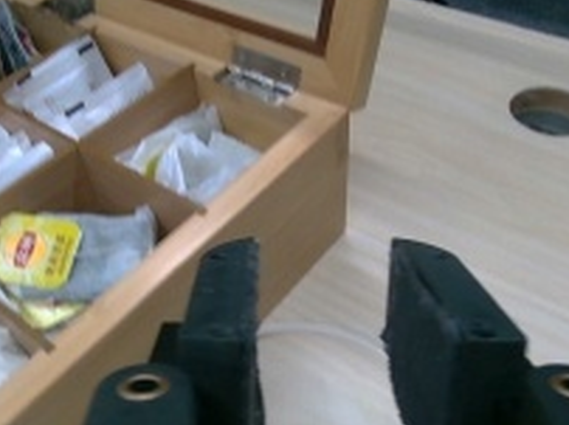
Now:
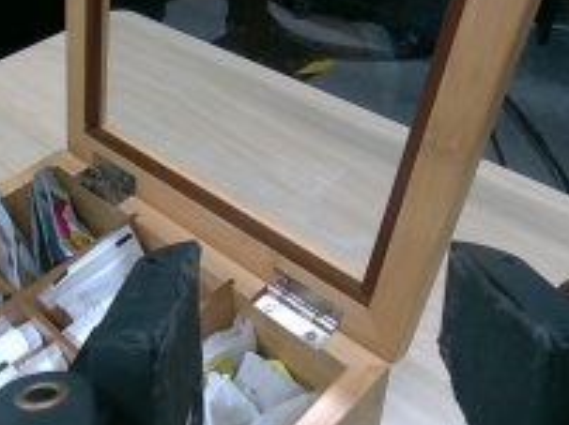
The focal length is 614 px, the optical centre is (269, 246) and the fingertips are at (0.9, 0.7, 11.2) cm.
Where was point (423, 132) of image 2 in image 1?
out of view
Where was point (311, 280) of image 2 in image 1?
[268, 46]
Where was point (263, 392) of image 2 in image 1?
[230, 157]
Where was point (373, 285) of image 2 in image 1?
[326, 34]
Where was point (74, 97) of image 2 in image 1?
out of view
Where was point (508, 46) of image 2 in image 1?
out of view
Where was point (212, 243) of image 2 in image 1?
[173, 39]
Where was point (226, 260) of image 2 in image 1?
[189, 51]
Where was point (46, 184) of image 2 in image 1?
[6, 12]
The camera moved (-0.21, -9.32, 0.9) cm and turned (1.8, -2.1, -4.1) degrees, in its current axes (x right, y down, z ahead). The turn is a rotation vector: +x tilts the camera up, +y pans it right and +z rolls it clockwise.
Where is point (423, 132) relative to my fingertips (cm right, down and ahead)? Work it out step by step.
In image 1: out of view, so can't triangulate
Depth by eye: about 20.7 cm
Right of the camera = (x - centre x) * depth / focal length = (423 - 269) * 20.7 / 614 = 5.2 cm
Down from the camera = (y - centre y) * depth / focal length = (132 - 246) * 20.7 / 614 = -3.8 cm
Offset = (right, down, depth) - fingertips = (5.2, -3.8, 20.7) - (0.9, 0.7, 11.2) = (4.3, -4.5, 9.5) cm
Between the fingers? no
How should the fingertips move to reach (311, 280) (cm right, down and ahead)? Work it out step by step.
In image 1: (268, 46)
Lens distortion: small
With the camera's turn undone = (268, 46) rotated by (-1.8, 2.1, 4.1) degrees = (304, 68)
Parallax in y = 68 - 280 = -212 px
Pixels from centre = 68 - 246 = -178 px
Depth = (focal length * move down - pixels from centre * move ahead) / parallax = (614 * (-9.32) - (-178) * 0.9) / (-212) = (-5722.48 - (-160.2)) / (-212) = -5562.28 / (-212) = 26.2 cm
Right of the camera = (x - centre x) * depth / focal length = (311 - 269) * 26.2 / 614 = 1.8 cm
Down from the camera = (y - centre y) * depth / focal length = (280 - 246) * 26.2 / 614 = 1.5 cm
Offset = (right, down, depth) - fingertips = (1.8, 1.5, 26.2) - (0.9, 0.7, 11.2) = (0.9, 0.8, 15.0) cm
Between the fingers? no
